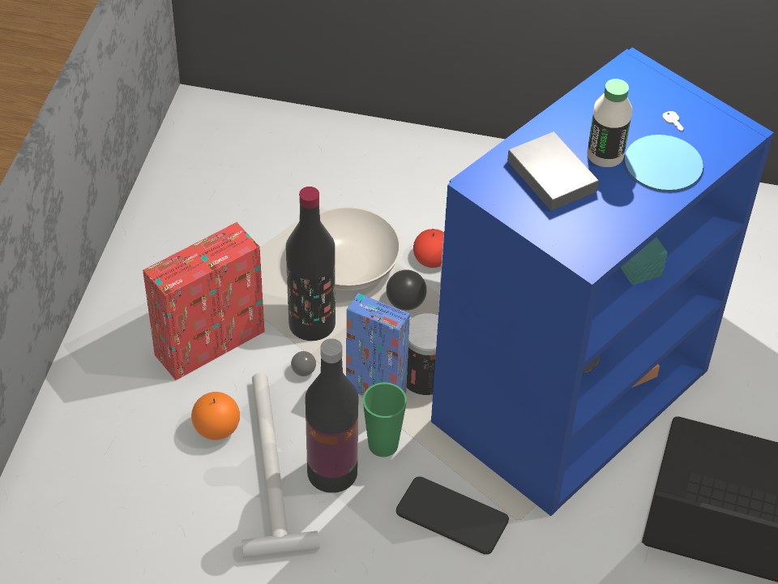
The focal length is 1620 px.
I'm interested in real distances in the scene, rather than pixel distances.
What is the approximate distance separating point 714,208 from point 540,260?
39.7 centimetres

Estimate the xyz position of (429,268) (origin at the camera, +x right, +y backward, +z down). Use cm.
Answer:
(6.7, -272.6, -3.9)

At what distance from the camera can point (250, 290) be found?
8.302 ft

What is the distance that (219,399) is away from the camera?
245.5cm

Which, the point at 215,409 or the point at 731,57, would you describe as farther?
the point at 731,57

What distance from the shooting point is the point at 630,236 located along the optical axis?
2.07m

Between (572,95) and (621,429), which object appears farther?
(621,429)

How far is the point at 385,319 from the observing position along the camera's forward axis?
7.866ft

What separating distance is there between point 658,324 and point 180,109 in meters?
1.03

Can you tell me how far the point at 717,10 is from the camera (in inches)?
103.14

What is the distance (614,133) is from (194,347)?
792 mm

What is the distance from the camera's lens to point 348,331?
2447mm

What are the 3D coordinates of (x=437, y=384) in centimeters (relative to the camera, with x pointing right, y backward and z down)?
(7.2, -243.8, 13.8)

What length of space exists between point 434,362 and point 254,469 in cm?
31.9

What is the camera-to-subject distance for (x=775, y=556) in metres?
2.25

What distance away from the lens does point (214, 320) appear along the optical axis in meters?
2.52

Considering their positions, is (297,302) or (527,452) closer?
(527,452)

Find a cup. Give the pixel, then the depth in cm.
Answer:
(384, 417), 238.2 cm
